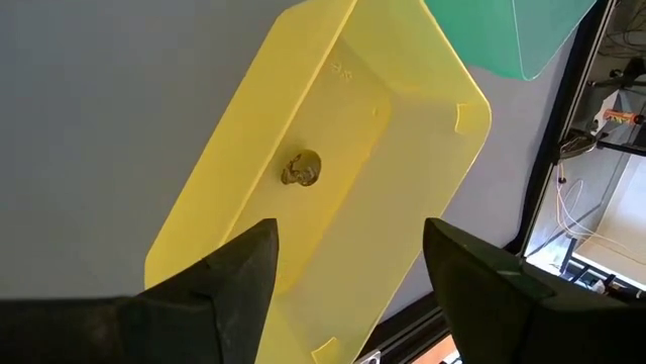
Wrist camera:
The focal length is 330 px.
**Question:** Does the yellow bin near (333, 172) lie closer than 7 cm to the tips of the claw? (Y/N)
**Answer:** N

